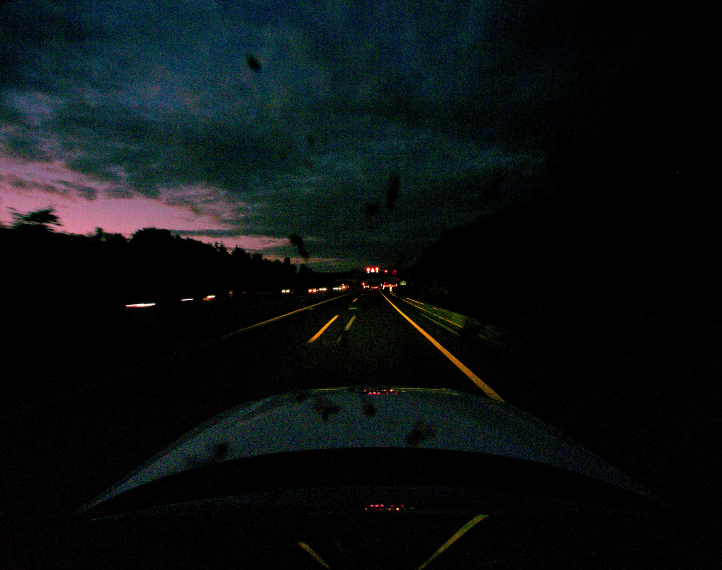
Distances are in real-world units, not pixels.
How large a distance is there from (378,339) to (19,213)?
176 ft

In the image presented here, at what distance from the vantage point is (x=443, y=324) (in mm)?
10004

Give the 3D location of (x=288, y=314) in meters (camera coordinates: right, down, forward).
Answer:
(-4.20, 1.68, 14.59)

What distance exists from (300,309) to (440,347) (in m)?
13.5

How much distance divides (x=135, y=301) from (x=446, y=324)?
1717 inches

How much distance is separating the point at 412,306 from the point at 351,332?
10415 mm

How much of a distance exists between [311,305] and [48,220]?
1587 inches

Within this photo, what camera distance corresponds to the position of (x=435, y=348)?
21.3ft

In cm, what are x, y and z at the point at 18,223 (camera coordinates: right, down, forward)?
(-4496, -771, 3498)

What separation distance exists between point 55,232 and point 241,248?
42.4 meters

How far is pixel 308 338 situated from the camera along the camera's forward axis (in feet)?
26.2

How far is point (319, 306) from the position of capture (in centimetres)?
1987

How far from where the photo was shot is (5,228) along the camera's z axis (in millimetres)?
35155

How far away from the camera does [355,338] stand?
25.4ft

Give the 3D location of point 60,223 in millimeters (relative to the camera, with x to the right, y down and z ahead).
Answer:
(-41708, -8031, 36830)

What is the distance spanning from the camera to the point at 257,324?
10898 millimetres

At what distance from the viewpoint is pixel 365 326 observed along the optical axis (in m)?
10.00

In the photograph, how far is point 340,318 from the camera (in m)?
12.8
